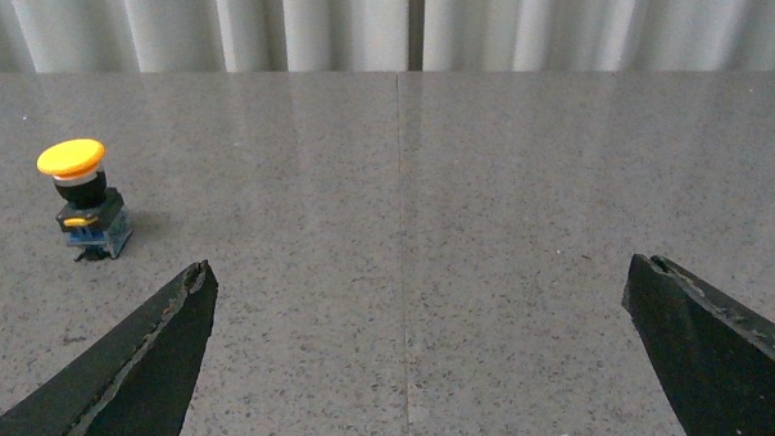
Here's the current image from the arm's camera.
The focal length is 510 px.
fingertips to the yellow button near 75,157 (centimetres) ... 29
